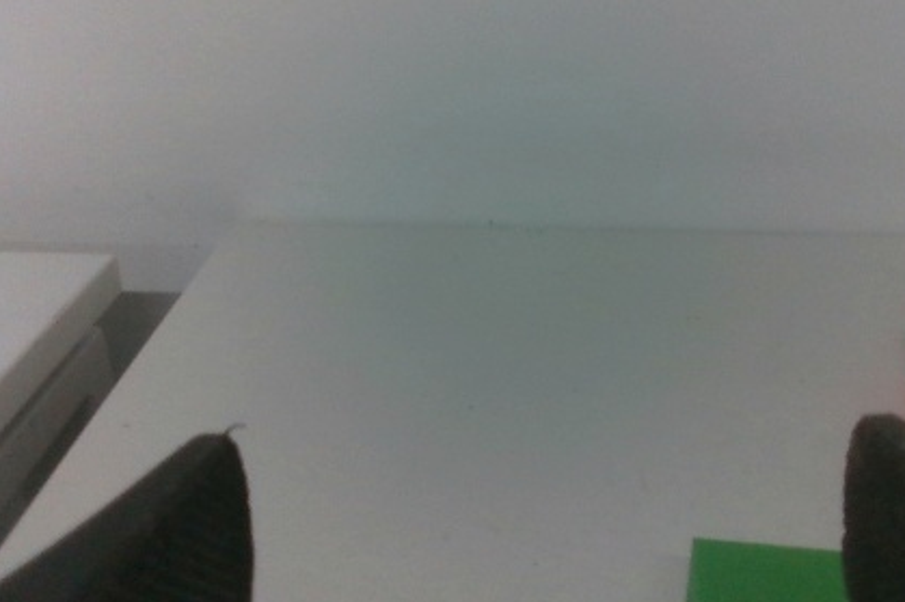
Prompt: Should the robot shift its gripper right or left to make more space between the gripper and the green cube @ (761, 587)?
(1) left (2) right
Response: (1) left

Prompt: Avoiding the green cube @ (761, 587): gripper up or down in frame?
(1) up (2) down
Response: (1) up

